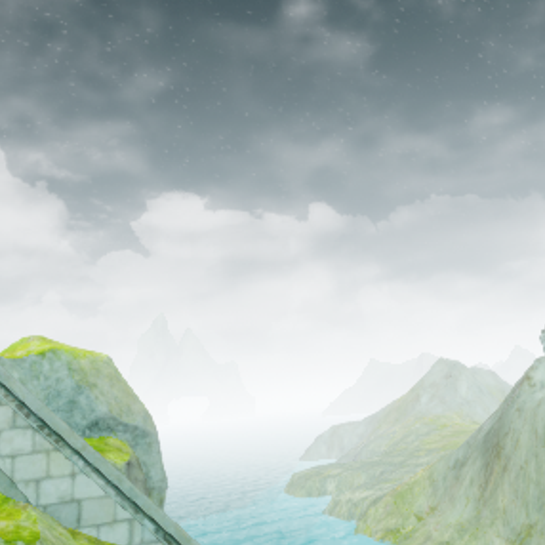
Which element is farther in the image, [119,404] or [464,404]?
[464,404]

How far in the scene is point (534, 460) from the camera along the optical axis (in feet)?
95.0

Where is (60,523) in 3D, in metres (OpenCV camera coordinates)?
(-2.98, 3.53, 9.34)

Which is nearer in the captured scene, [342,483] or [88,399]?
[88,399]

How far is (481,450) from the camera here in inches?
1309

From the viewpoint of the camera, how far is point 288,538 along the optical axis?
5050cm

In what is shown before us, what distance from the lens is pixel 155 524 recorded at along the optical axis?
10.3m

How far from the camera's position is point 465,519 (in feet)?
104

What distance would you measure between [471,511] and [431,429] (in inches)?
1360

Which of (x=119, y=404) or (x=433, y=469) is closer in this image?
(x=119, y=404)

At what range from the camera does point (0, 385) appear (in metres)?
9.95

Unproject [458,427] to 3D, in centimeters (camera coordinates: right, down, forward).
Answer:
(1982, 1610, 6453)

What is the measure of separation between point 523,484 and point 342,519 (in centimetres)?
1695

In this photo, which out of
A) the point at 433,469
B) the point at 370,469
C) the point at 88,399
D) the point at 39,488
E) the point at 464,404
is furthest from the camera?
the point at 464,404

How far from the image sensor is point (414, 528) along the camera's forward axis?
3428 cm

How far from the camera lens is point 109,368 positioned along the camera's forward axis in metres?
15.2

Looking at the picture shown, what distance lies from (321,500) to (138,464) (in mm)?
44017

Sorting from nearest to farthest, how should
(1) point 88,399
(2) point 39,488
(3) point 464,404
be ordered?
(2) point 39,488, (1) point 88,399, (3) point 464,404

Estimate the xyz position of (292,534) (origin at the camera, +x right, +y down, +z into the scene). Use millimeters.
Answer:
(1925, 21003, 51658)

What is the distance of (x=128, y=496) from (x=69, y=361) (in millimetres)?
4753

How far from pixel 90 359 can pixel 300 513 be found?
144 feet

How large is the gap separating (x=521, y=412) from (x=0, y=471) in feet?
88.8

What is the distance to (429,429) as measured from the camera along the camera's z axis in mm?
65596
